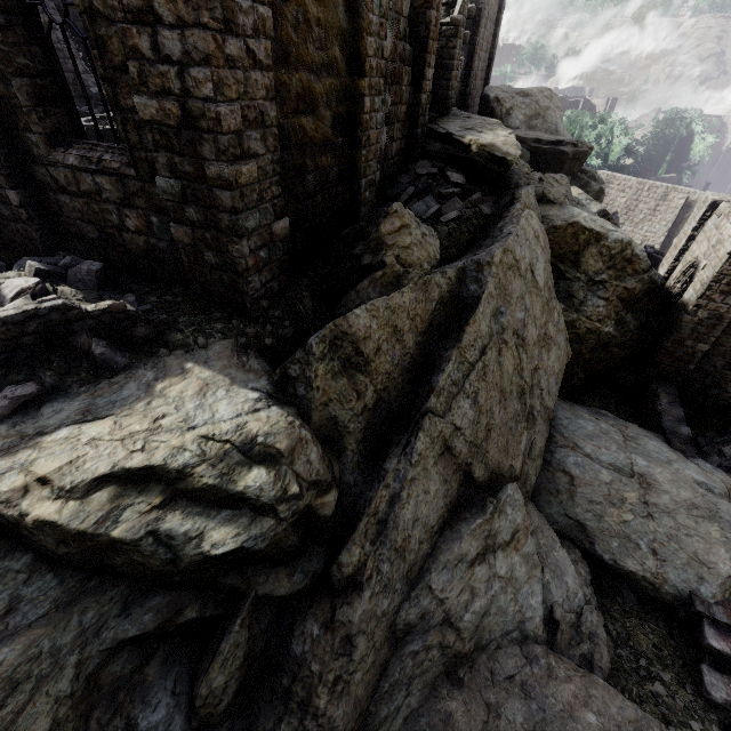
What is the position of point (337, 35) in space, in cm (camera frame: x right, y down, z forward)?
(-53, -618, 686)

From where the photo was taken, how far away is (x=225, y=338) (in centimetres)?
620

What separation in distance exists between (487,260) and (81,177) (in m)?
8.35

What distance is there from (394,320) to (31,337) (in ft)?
17.7

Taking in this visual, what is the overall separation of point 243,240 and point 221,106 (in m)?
1.67

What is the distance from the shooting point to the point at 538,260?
10.8 m

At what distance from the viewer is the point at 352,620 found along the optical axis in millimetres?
4809

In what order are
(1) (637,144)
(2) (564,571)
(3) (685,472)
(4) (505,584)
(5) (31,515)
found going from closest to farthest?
(5) (31,515), (4) (505,584), (2) (564,571), (3) (685,472), (1) (637,144)

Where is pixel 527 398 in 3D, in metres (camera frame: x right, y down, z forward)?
(4.44, 0.89, 10.03)

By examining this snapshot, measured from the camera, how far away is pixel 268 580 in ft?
15.9

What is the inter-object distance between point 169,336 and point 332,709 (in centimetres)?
572

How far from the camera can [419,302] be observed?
24.8ft

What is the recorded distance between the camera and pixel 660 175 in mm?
49812

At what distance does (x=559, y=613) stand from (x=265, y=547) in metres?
7.09

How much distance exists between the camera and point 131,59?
4535mm

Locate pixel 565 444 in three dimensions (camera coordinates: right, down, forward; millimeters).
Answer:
(6410, 2538, 11688)

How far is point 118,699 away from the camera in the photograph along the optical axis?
3.99 m

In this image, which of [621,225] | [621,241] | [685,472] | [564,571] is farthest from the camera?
[621,225]

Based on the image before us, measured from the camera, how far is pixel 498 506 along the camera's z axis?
7.67 meters

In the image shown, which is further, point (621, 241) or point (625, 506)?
point (621, 241)

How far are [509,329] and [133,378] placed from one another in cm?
799

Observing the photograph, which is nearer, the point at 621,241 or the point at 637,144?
the point at 621,241

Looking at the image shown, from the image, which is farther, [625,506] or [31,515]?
[625,506]
